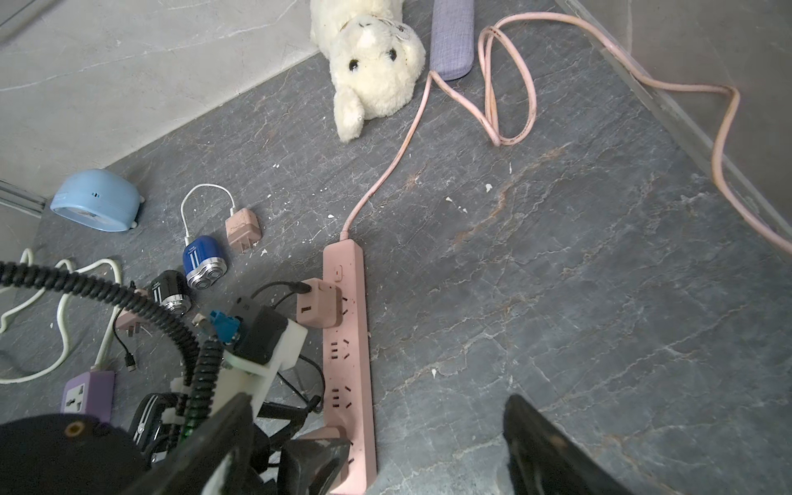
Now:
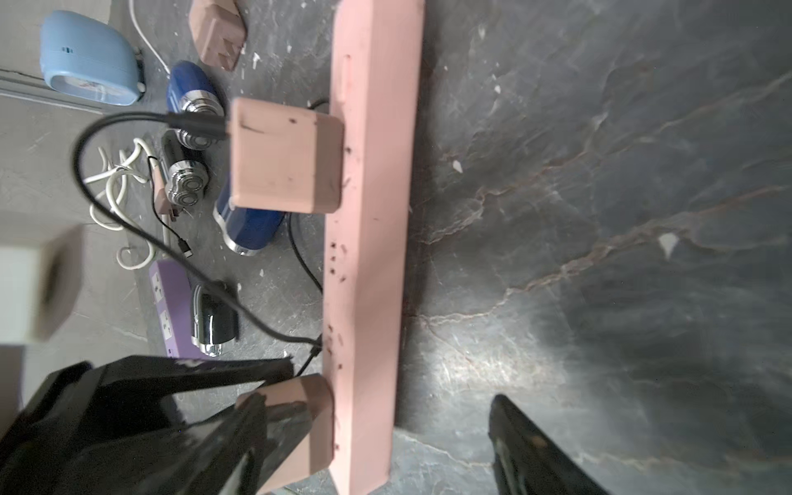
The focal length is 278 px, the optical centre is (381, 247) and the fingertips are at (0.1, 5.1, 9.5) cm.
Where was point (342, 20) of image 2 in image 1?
[327, 257]
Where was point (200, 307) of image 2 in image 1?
[152, 414]
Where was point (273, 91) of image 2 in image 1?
[273, 272]
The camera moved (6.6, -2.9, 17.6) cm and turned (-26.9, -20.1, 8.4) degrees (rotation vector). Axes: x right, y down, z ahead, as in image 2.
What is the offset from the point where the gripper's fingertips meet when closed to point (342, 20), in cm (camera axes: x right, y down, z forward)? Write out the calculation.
In image 1: (327, 257)
Lens distortion: small, but non-square pixels can throw off triangulation
Estimated depth ≈ 12.2 cm
Right of the camera ≈ -1.7 cm
Down from the camera ≈ -9.4 cm
From the fingertips = (right, down, depth) - fingertips = (-1.7, -9.4, 12.2) - (0.1, 5.1, 9.5) = (-1.8, -14.5, 2.7) cm
Is that point where the fingertips would close? no
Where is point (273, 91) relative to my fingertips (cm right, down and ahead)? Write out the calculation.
In image 1: (273, 272)
Lens distortion: small
Corrected for the turn = (273, 272) rotated by (26.9, 20.1, -8.4) degrees = (369, 147)
Disparity in x = 369 - 273 = 96 px
Pixels from centre = 369 - 381 = -12 px
Depth = (focal length * move right - pixels from centre * move ahead) / disparity = (278 * 6.6 - (-12) * 17.6) / 96 = (1834.8 - (-211.2)) / 96 = 2046 / 96 = 21.3 cm
Right of the camera ≈ -8.2 cm
Down from the camera ≈ -11.2 cm
From the fingertips = (right, down, depth) - fingertips = (-8.2, -11.2, 21.3) - (0.1, 5.1, 9.5) = (-8.3, -16.3, 11.8) cm
Is that point where the fingertips would close? no
